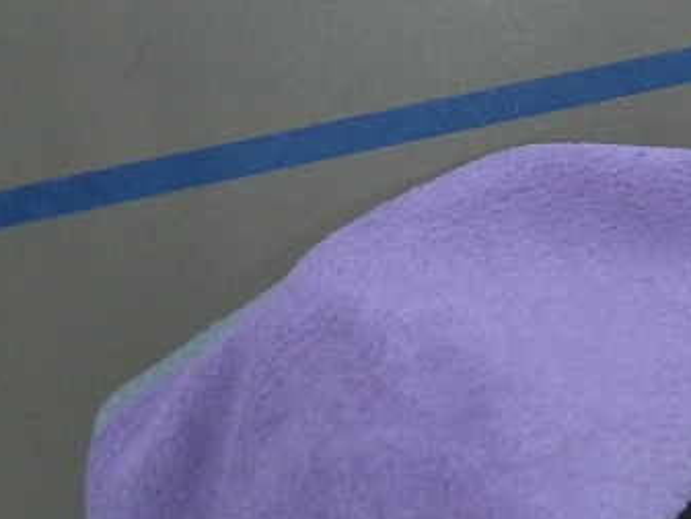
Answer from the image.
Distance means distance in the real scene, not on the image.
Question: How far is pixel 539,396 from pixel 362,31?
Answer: I'd say 12.1 cm.

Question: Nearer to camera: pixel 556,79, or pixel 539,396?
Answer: Pixel 539,396.

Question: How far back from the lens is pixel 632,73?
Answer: Its depth is about 25.5 cm.

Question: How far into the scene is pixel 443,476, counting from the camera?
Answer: Its depth is about 18.3 cm.

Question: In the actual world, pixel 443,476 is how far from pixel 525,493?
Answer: About 1.6 cm.

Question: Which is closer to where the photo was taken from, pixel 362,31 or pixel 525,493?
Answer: Pixel 525,493, I think.

